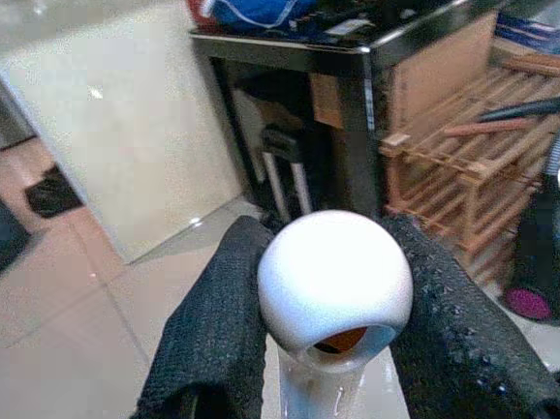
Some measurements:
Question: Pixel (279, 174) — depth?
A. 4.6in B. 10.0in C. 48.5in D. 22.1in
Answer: C

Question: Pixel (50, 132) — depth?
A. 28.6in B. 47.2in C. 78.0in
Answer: B

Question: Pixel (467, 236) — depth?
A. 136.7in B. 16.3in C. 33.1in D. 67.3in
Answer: C

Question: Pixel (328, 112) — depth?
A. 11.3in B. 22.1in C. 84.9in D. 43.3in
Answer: D

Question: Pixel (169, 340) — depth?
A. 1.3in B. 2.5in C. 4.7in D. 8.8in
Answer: B

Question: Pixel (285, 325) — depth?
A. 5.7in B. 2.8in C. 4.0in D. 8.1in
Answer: B

